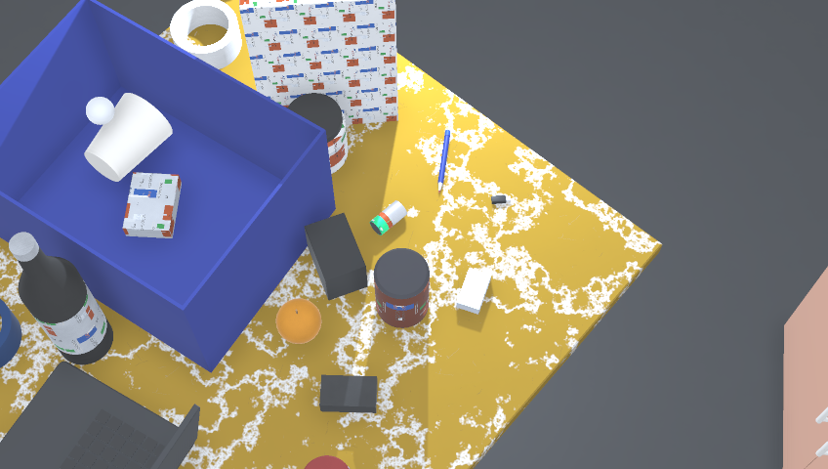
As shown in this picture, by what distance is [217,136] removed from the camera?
5.798 ft

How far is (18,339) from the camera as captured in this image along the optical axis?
5.369ft

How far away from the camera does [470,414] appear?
1.602 metres

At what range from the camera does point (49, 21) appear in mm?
2897

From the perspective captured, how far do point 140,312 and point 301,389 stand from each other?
23.8 cm

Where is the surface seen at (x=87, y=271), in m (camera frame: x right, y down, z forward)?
(-0.427, 0.048, 1.563)

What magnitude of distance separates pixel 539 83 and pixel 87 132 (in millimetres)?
1305

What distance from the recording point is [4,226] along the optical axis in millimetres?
1639

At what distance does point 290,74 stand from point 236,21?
0.212 metres

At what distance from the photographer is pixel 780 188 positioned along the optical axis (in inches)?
105.98

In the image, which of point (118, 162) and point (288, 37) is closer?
point (288, 37)

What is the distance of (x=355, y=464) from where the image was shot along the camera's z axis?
157.2 centimetres

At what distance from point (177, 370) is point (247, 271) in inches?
7.50

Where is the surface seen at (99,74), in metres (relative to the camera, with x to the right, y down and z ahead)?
(-0.464, -0.235, 1.761)

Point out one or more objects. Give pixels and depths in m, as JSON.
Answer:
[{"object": "box", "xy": [152, 205], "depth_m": 1.709}]

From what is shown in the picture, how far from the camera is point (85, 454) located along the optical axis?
156.5cm

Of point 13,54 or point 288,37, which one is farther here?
point 13,54

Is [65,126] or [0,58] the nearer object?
[65,126]
